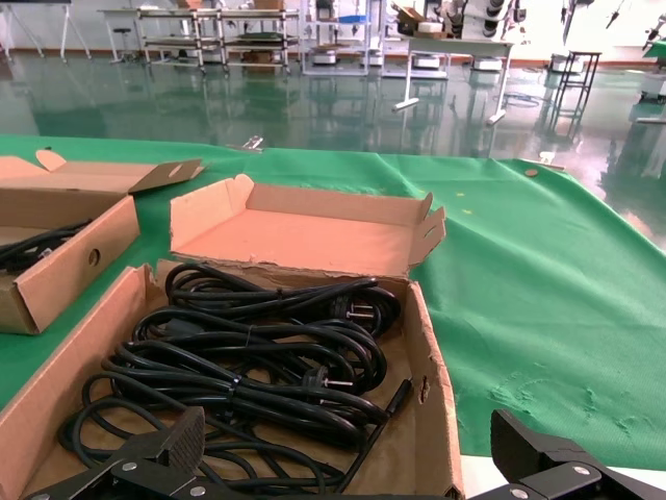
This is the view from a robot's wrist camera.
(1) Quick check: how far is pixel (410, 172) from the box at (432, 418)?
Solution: 0.474 m.
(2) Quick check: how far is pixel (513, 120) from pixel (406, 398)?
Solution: 3.594 m.
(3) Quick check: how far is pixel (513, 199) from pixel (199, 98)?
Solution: 4.097 m.
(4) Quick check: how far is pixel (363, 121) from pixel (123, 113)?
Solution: 2.188 m.
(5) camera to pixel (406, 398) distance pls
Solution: 0.282 m.
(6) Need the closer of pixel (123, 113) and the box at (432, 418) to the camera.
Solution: The box at (432, 418).
